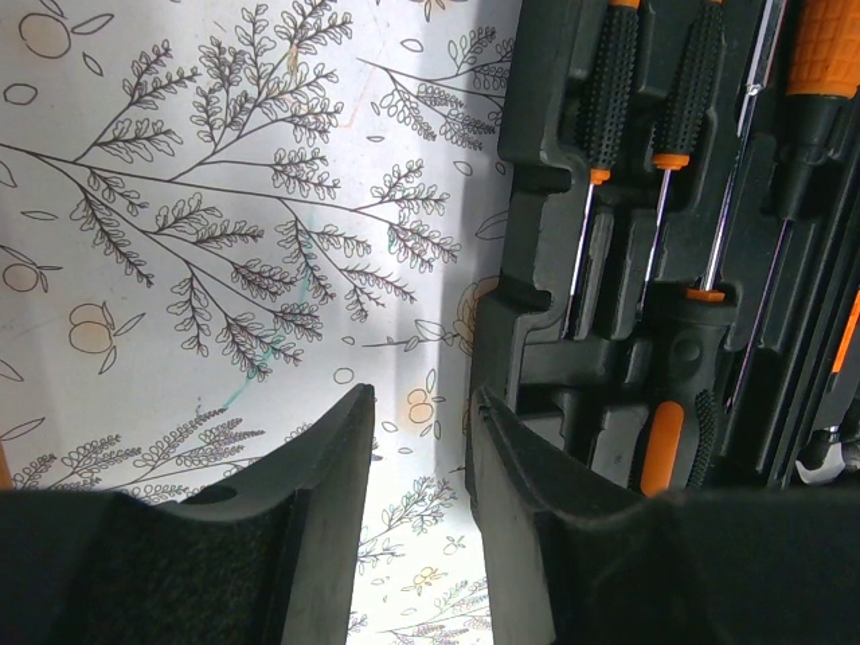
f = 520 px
[request] If the hand keeps moving straight where it points, how far until the fingertips are level with the black case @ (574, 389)? (in centimetres)
[reply] 2.3
[request] Give the horizontal offset in the image from the fingertips to the black case. (in centimetres) Use signs: + is left.
[reply] -5.5
[request] From the fingertips, how far forward (along the gripper axis) is the stubby screwdriver @ (601, 117)? (in centimetres)
[reply] 5.6
[request] lateral offset of the stubby screwdriver @ (601, 117) from the gripper fingers? (in centimetres) Positive means left.
[reply] -5.0
